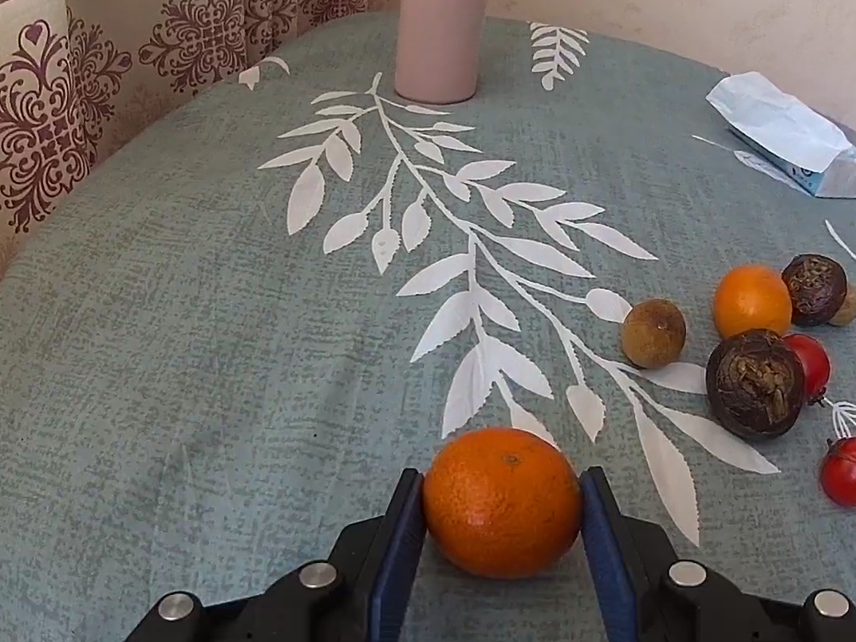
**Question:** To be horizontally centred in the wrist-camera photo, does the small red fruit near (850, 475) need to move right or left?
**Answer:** left

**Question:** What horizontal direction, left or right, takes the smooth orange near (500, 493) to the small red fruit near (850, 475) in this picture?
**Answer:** right

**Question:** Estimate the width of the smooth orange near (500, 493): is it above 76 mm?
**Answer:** no

